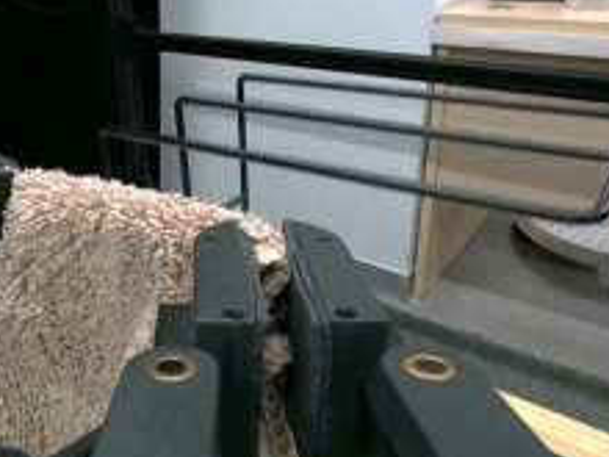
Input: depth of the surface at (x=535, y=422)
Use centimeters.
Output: 49.4 centimeters
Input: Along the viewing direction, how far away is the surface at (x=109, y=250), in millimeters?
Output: 146 millimeters
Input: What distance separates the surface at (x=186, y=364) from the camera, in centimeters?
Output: 7.0 centimeters
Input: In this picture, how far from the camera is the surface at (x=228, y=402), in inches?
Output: 3.0 inches
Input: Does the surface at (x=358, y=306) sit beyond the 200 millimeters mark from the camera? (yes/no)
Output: No
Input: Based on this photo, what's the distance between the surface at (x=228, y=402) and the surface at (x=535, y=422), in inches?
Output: 18.6 inches
